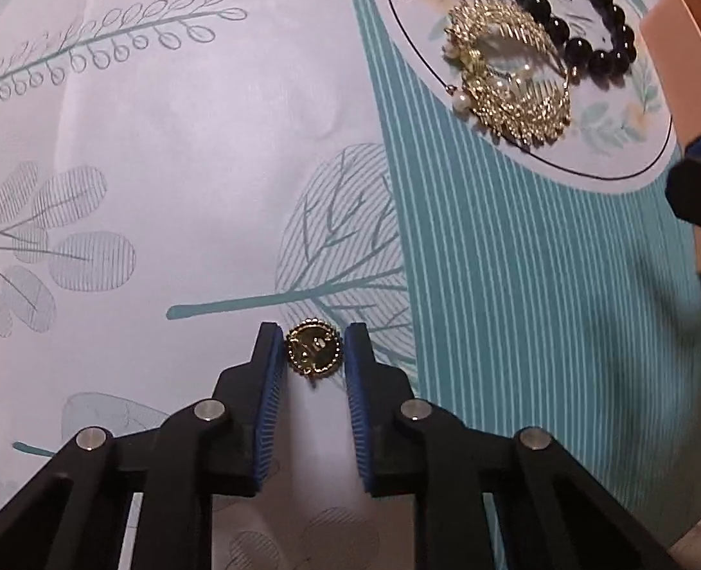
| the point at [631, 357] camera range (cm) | 15.2 |
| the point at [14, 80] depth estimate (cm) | 12.7 |
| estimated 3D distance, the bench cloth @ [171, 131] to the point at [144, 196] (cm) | 2.9 |
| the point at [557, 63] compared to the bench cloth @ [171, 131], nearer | bench cloth @ [171, 131] |
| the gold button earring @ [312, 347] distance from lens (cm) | 13.5 |
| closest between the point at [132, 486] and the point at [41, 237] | point at [132, 486] |
